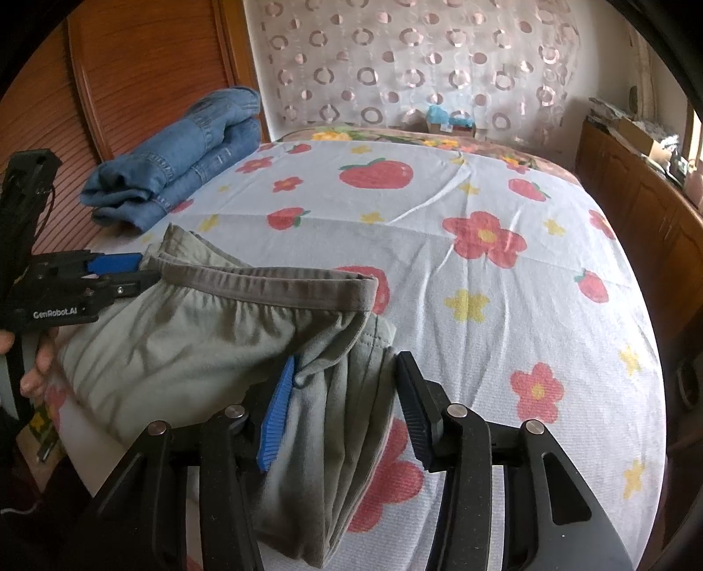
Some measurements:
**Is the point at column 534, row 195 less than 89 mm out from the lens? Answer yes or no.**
No.

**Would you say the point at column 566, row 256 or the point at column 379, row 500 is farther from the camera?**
point at column 566, row 256

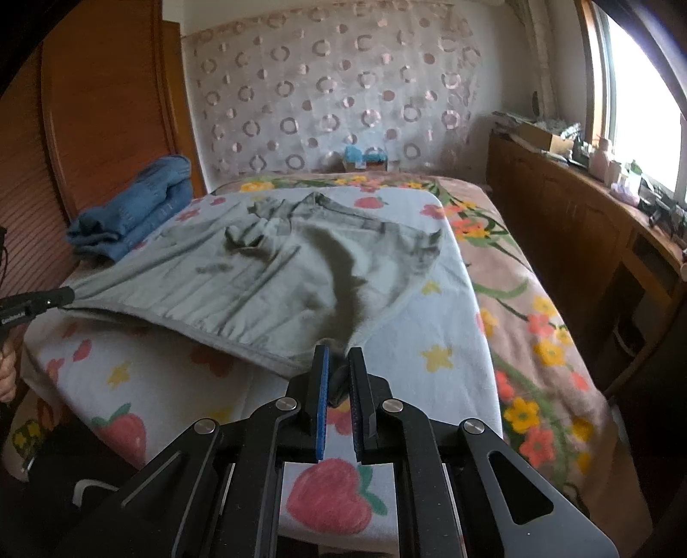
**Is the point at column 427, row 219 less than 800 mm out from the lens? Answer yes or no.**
Yes.

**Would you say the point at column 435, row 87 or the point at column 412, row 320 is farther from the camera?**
point at column 435, row 87

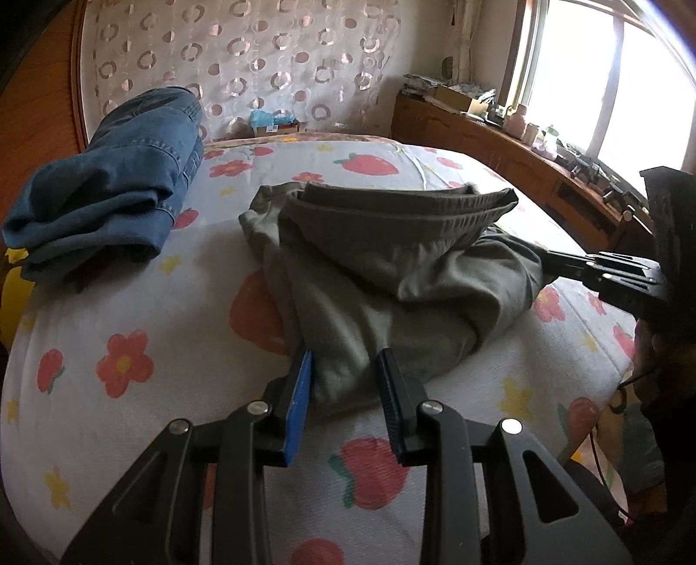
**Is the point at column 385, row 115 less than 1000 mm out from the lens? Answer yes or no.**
No.

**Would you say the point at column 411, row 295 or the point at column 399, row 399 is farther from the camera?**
point at column 411, row 295

